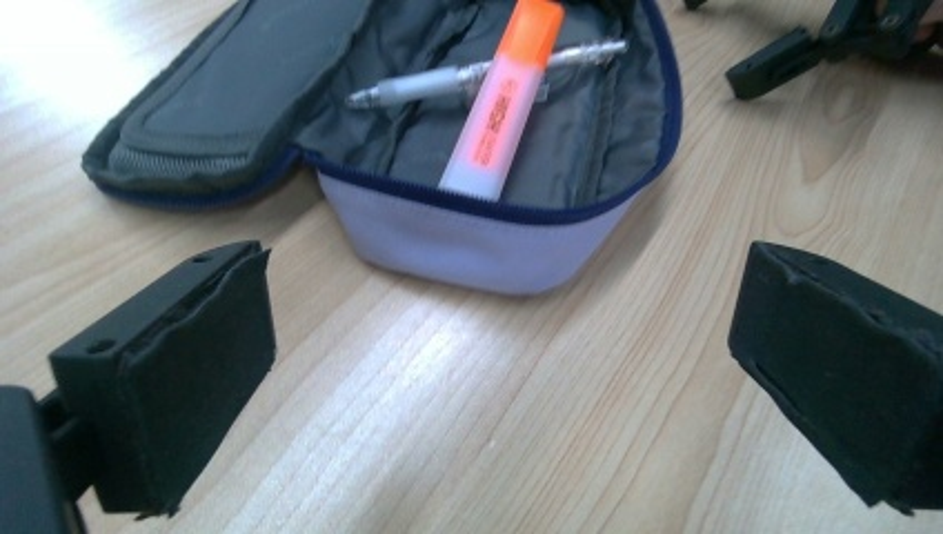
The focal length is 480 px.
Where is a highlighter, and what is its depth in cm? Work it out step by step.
Location: (501, 101)
Edge pixels: (480, 87), (530, 108)
Span in pixels = sqrt((530 - 480)^2 + (108 - 87)^2) = 54 px
Physical span ≈ 2.4 cm
Depth = focal length * physical span / span in pixels = 480 * 2.4 / 54 = 21.3 cm
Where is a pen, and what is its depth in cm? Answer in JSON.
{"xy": [479, 76], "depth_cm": 23.1}
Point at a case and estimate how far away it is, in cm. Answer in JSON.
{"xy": [490, 239], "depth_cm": 17.0}
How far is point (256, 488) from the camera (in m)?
0.15
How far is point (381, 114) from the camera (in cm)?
23.3
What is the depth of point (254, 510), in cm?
14.8
